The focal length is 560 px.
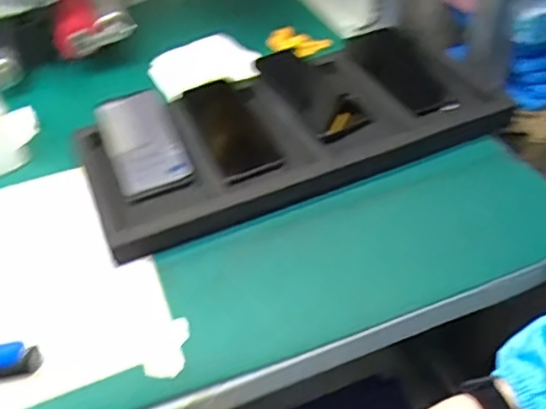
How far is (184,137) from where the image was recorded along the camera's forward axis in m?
0.674

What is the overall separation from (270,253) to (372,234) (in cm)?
11.5

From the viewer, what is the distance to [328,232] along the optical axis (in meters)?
0.619

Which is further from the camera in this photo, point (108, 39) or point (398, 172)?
point (108, 39)

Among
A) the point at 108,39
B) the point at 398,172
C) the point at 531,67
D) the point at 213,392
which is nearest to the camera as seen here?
the point at 213,392

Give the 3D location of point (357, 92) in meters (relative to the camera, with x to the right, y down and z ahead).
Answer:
(0.110, -0.145, 0.732)

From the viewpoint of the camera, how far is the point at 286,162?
629mm

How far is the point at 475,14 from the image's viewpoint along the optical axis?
0.813 metres

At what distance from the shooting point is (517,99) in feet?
2.585

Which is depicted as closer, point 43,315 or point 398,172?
point 43,315

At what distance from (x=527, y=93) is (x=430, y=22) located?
217 mm

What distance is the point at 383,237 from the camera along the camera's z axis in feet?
2.048

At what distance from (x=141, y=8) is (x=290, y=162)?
0.401 m

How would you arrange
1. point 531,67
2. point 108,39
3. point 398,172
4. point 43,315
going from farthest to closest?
point 108,39 → point 531,67 → point 398,172 → point 43,315

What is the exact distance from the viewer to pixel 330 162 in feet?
1.963

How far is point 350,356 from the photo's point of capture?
1.662 ft

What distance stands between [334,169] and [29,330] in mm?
336

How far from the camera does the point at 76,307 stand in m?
0.543

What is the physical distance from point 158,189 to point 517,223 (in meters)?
0.381

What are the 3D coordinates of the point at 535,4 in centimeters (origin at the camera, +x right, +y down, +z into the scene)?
(31.6, -24.1, 68.0)

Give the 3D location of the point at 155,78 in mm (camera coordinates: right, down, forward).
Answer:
(-174, -186, 835)

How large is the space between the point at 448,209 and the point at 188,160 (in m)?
0.292

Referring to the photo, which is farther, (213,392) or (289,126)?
(289,126)
